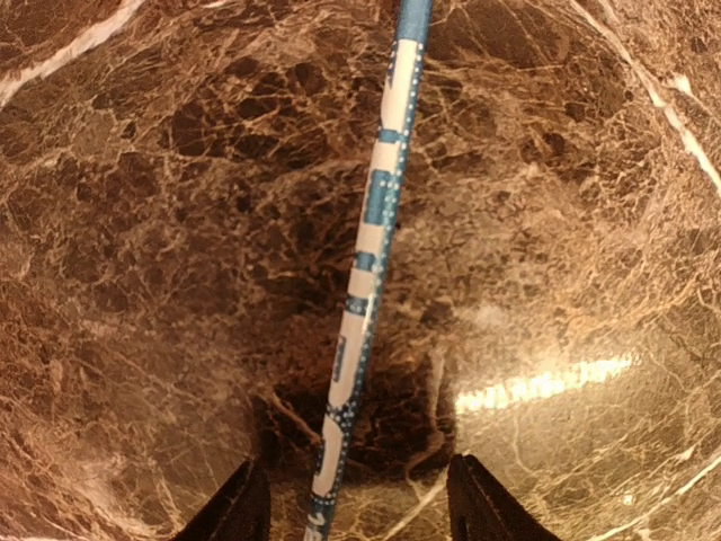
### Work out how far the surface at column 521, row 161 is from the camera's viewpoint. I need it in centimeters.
8.5 cm.

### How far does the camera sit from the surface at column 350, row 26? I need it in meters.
0.079 m.

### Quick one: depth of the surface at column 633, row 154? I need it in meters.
0.084 m.

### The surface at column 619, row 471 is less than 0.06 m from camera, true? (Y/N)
N.

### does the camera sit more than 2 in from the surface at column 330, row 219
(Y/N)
Y.

